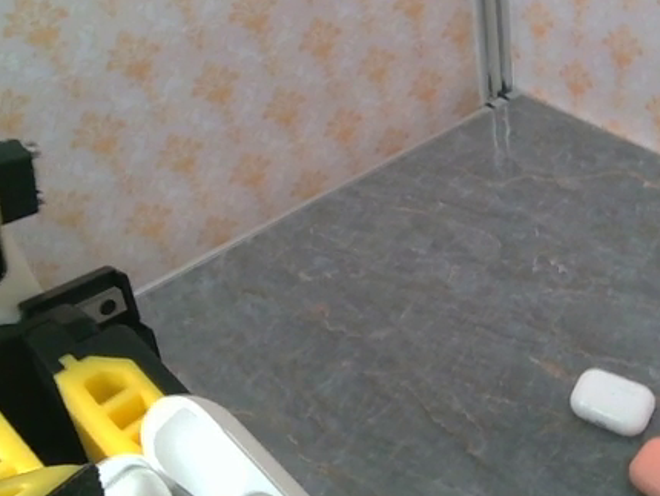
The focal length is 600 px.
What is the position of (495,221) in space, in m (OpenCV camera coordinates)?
(0.184, -0.029, 0.656)

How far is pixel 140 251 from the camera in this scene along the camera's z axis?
788 mm

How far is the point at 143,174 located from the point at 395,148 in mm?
360

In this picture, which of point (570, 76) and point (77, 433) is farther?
point (570, 76)

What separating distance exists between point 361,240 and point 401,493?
1.029 feet

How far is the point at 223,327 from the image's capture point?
2.105 ft

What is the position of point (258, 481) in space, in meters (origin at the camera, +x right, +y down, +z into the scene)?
(-0.016, 0.053, 0.137)

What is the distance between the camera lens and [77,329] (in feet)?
0.628

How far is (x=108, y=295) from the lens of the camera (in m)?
0.219

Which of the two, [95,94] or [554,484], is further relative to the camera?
[95,94]

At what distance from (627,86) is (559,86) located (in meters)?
0.119

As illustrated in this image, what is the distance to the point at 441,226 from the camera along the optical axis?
67.5 cm

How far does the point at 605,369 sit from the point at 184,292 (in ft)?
1.500

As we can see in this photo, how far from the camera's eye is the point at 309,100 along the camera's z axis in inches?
31.44

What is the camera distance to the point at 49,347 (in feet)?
0.608

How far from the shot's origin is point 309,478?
1.578 feet

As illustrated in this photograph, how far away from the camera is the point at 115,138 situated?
709 millimetres

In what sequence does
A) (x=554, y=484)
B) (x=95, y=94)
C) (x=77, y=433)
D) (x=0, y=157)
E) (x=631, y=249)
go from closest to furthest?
(x=0, y=157) → (x=77, y=433) → (x=554, y=484) → (x=631, y=249) → (x=95, y=94)

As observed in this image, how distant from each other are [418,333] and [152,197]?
1.267 feet

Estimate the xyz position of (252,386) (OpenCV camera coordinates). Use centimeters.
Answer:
(-7.2, 13.0, 57.1)

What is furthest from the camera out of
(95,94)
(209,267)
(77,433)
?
(209,267)

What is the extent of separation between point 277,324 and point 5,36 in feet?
1.250

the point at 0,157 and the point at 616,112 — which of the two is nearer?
the point at 0,157
